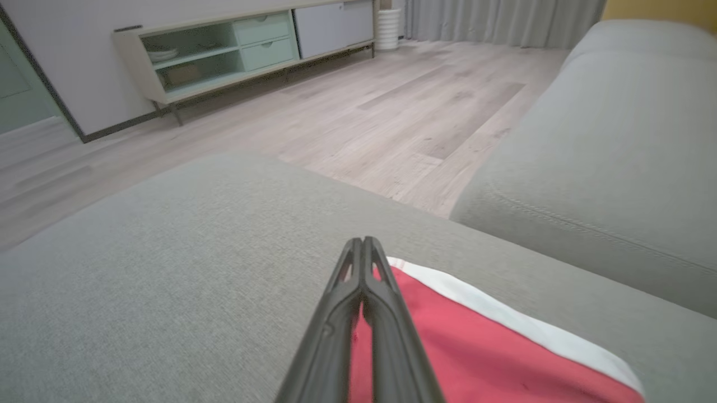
**Ranking the point at (x=110, y=25) and the point at (x=456, y=250) by distance from the camera, which comes out farther? Answer in a sentence.**
From the camera's viewpoint, the farther of the point at (x=110, y=25) and the point at (x=456, y=250) is the point at (x=110, y=25).

**Ranking the point at (x=446, y=160) and the garment at pixel (x=448, y=346) by distance from the camera, which comes out farther? Answer in a sentence.**
From the camera's viewpoint, the farther of the point at (x=446, y=160) and the garment at pixel (x=448, y=346) is the point at (x=446, y=160).

**Ranking the point at (x=203, y=192) and the point at (x=463, y=260) by distance from the camera, which comes out farther? Answer in a sentence.**
From the camera's viewpoint, the farther of the point at (x=203, y=192) and the point at (x=463, y=260) is the point at (x=203, y=192).

